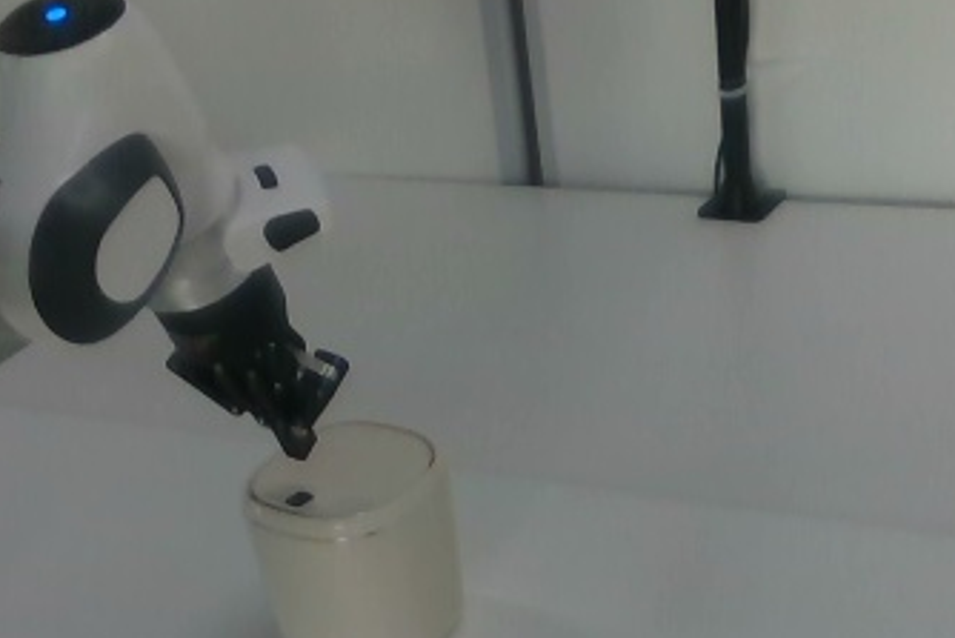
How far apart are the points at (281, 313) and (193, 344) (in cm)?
5.7
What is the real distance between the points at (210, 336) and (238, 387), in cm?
7.7
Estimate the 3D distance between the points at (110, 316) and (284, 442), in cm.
27.1
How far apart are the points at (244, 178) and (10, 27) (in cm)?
16.0
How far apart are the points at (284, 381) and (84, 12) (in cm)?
27.3
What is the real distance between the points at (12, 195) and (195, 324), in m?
0.175
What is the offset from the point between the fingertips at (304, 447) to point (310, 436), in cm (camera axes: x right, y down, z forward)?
0.6, -0.6, -2.0
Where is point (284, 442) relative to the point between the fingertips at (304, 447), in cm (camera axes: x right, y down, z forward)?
-1.1, -0.3, -1.9
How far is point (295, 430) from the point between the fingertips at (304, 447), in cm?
3.2
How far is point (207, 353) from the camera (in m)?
1.032
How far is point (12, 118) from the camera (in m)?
0.863
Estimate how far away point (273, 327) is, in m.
1.039
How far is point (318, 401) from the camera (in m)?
1.077
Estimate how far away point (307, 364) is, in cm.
106.3
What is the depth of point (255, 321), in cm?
102.6
